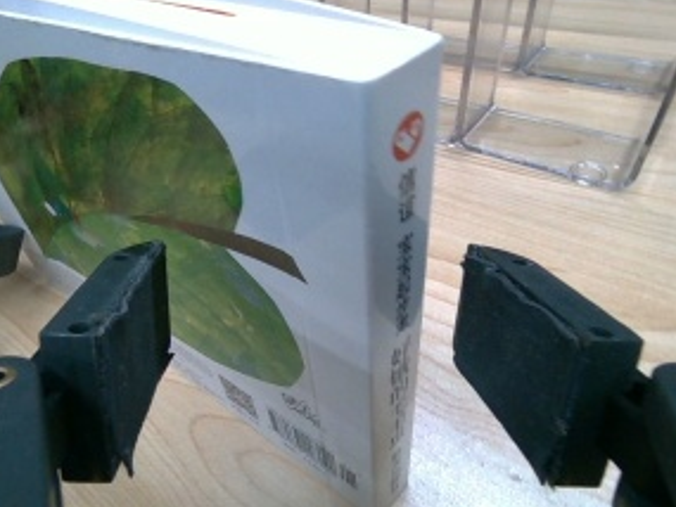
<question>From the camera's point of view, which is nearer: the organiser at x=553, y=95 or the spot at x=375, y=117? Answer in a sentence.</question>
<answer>I'd say the spot at x=375, y=117.</answer>
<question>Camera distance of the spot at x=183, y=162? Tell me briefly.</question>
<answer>3.5 inches from the camera.</answer>
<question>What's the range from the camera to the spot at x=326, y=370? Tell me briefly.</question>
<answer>About 4.6 inches from the camera.</answer>
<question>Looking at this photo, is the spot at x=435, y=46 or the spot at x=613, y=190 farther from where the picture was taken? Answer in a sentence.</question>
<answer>The spot at x=613, y=190, it's more distant.</answer>
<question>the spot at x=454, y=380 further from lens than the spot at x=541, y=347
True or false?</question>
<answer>True</answer>
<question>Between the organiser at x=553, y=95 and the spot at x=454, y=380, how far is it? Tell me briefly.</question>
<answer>8.4 inches or so.</answer>
